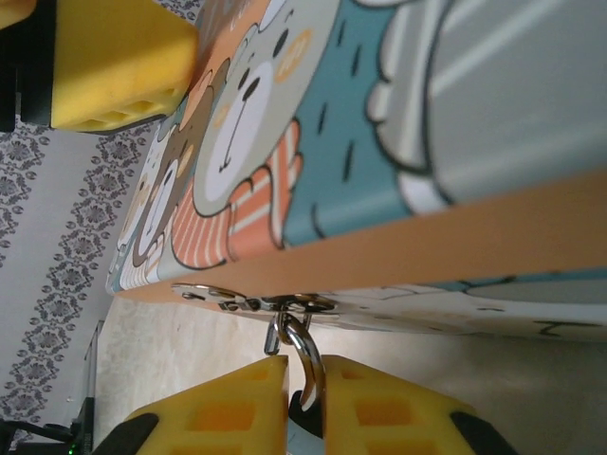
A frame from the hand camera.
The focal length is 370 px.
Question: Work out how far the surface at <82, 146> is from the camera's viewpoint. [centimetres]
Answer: 61.9 centimetres

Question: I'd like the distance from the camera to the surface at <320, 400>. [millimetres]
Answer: 83 millimetres

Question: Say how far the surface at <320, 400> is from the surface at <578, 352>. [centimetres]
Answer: 5.4 centimetres

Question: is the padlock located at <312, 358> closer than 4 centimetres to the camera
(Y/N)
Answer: N

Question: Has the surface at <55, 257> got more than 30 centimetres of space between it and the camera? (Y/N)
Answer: Y

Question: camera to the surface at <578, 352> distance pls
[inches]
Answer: 2.9 inches

